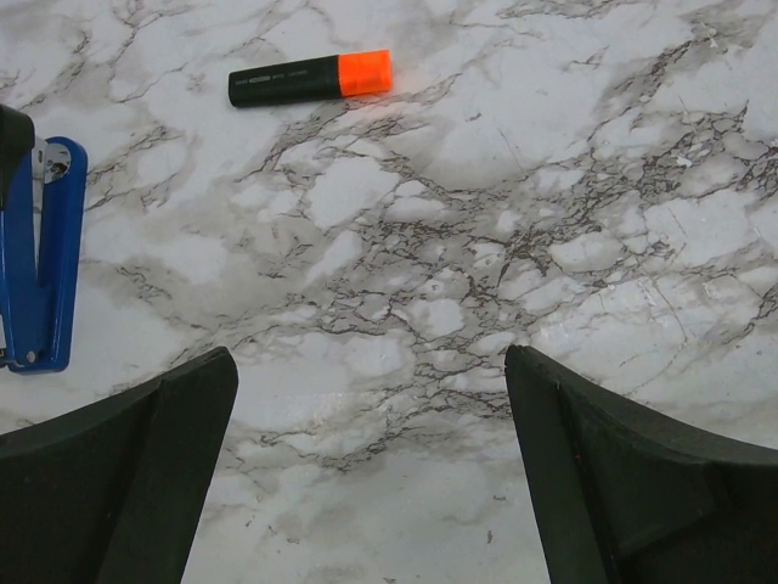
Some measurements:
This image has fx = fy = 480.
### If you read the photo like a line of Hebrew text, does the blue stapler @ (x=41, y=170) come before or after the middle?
after

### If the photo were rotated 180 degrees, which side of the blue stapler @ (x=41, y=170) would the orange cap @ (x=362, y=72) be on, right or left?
left

